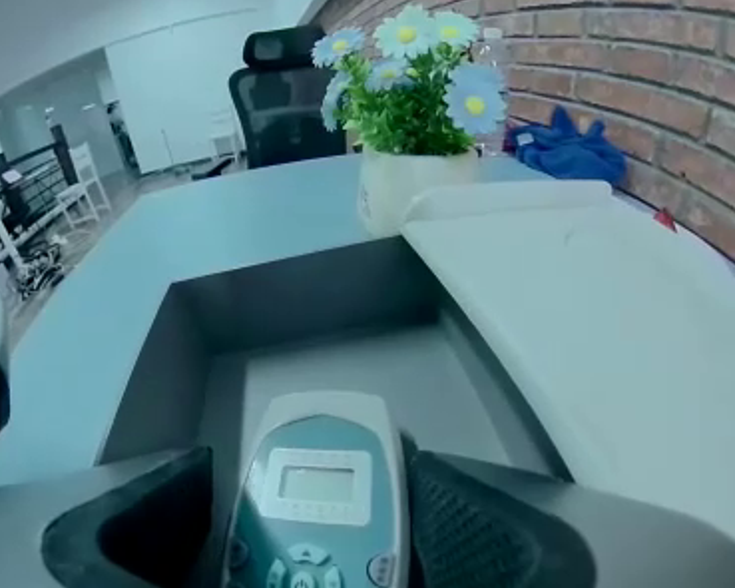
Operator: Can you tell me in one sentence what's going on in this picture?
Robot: A gripper is positioned around a teal and white handheld device with a small screen in a grey recess, with a pot of daisy-like flowers, an office chair and a brick wall behind it.
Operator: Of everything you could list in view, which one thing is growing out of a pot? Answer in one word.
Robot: Flowers
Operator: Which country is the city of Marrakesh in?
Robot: Morocco
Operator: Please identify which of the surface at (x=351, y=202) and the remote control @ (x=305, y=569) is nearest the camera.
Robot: Closer: the remote control @ (x=305, y=569)
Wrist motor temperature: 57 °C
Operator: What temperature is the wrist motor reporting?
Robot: 57 °C
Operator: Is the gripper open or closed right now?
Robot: Open, around an object
